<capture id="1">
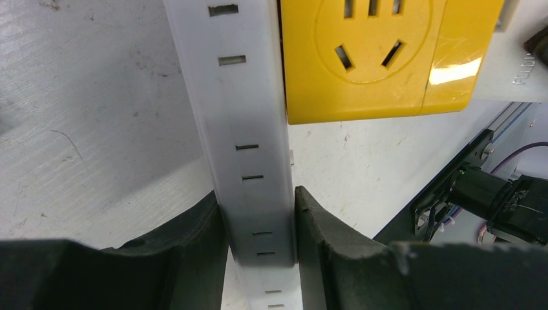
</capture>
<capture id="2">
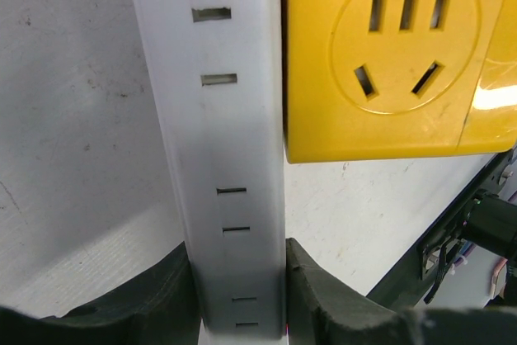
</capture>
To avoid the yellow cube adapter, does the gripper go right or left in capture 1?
Left
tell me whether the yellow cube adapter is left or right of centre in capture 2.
Right
